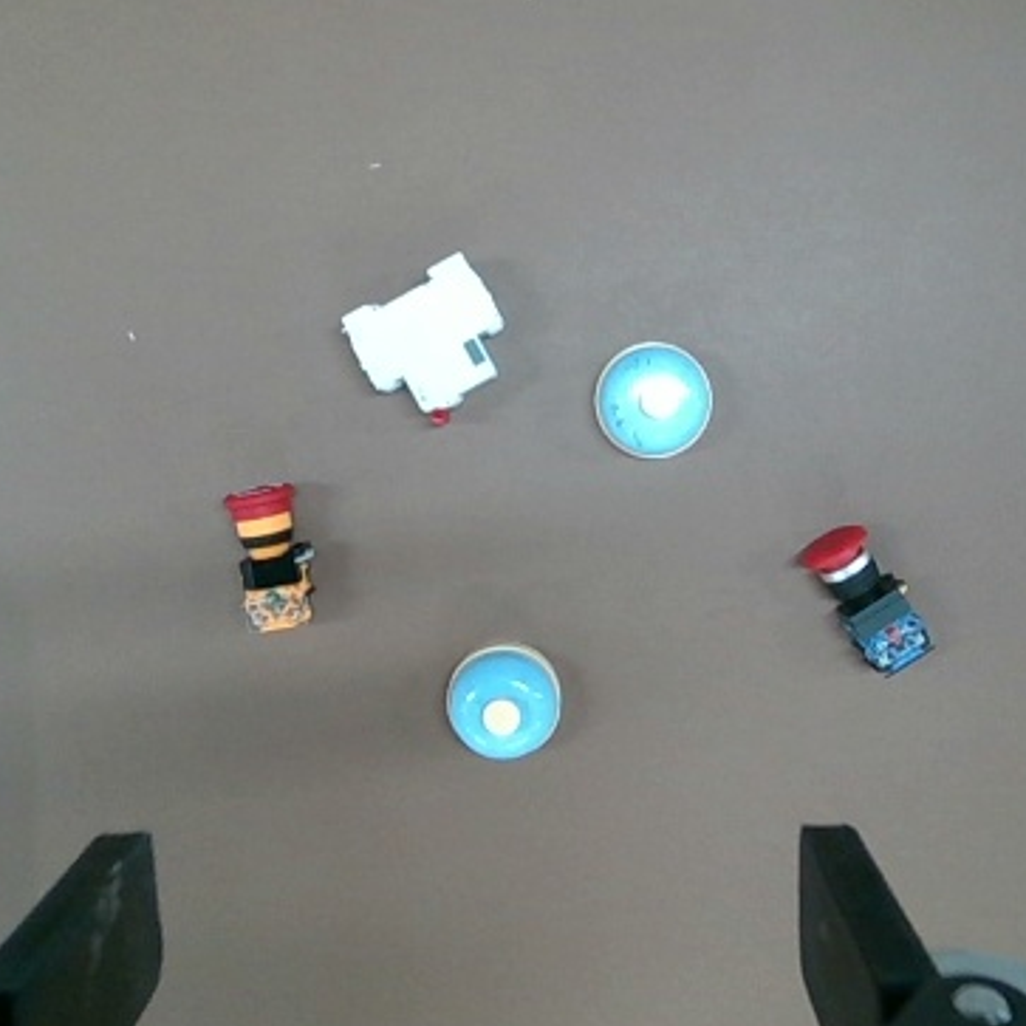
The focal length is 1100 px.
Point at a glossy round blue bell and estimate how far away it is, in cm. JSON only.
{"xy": [651, 397], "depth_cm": 57.6}
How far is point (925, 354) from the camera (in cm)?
61.0
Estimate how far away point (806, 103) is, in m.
0.605
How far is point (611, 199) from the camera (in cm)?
60.9
